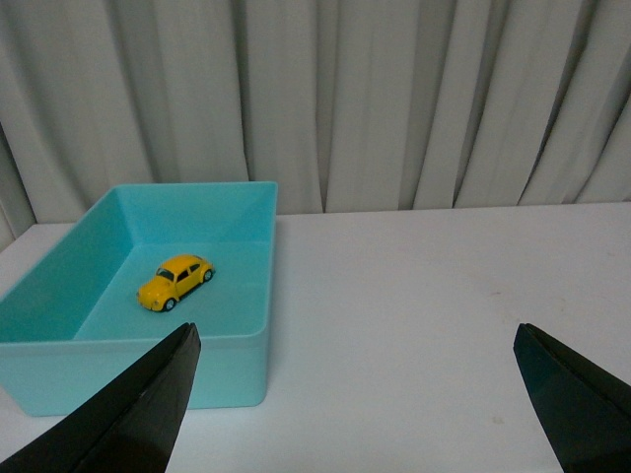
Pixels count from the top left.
Query: How far does the arm still need to advance before the fingertips are even with the yellow beetle toy near (175, 281) in mm?
Result: approximately 295 millimeters
Query: Can you confirm the yellow beetle toy near (175, 281) lies to the right of the end effector? Yes or no?
Result: no
